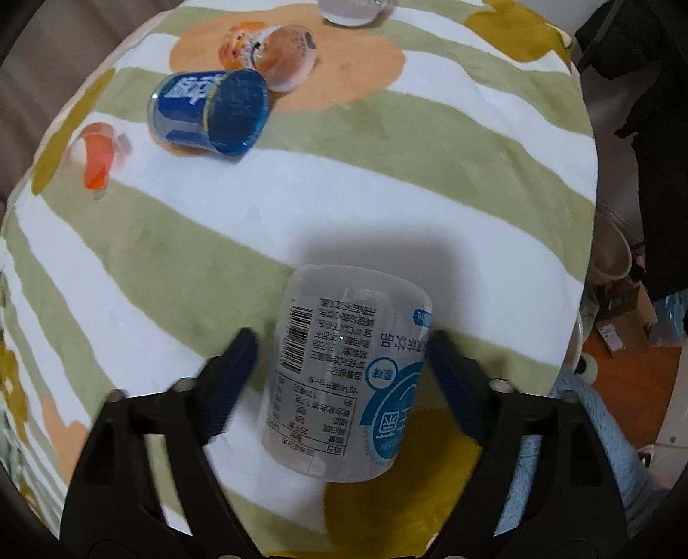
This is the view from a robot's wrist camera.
The spot at pixel (266, 344) is how far from the camera in cm? 12.8
Distance of the spot at pixel (365, 490) from the lens in cm? 10.1
The spot at pixel (505, 328) is how far from the camera in cm? 11.8
What is the distance between the camera and the spot at pixel (385, 131) in cm? 15.0
If I'm looking through this camera, how far away is the spot at pixel (379, 175) in cm? 14.4
If you measured straight from the spot at pixel (505, 328) to the spot at pixel (379, 175) with a ruler, what would you get in cm? 10.9
